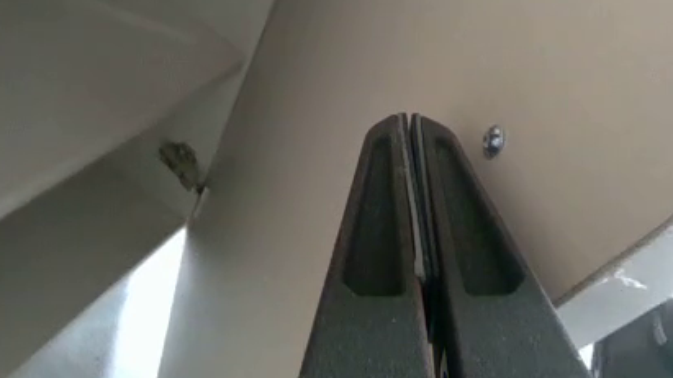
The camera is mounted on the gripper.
Query: What's the distance between the surface at (x=28, y=154) and the small screw at (x=493, y=141)? (Unit: m) Round it.
Result: 0.32 m
Query: How far does the small screw at (x=493, y=141) lie from the point of view of this shot? (Unit: m) Round it.
Result: 0.13 m
Query: Roughly how far is the surface at (x=130, y=67) from the surface at (x=541, y=36) in the actual scene? (Unit: m) Round it.
Result: 0.38 m
Query: How much distance lies between the surface at (x=2, y=311) and the surface at (x=271, y=25), point to point? (Unit: m) Round it.
Result: 0.38 m
Query: I'd like the distance from the camera to the surface at (x=28, y=154). (Unit: m) Round it.
Result: 0.35 m
